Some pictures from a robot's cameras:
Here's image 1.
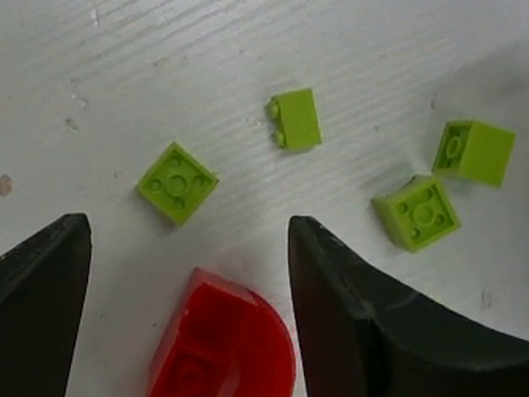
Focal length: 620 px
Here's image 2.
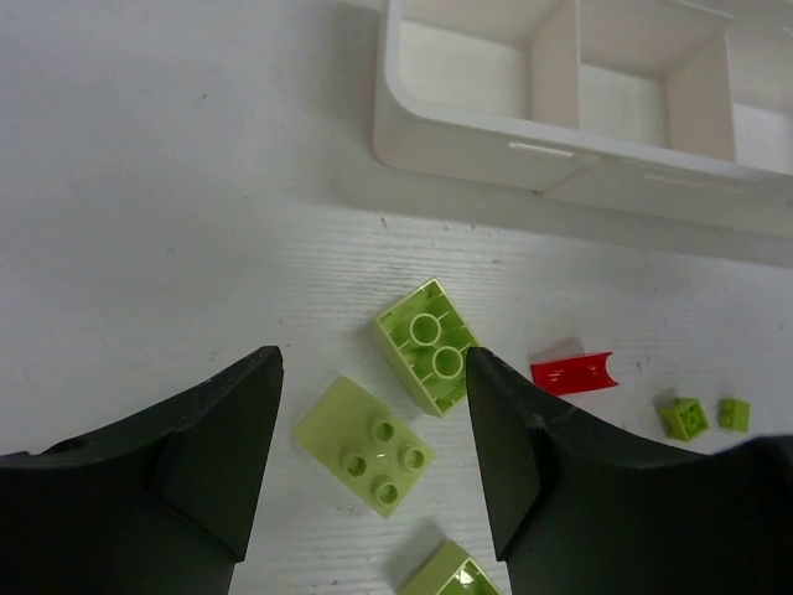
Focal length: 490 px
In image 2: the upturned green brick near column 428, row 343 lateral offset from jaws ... 17 mm right
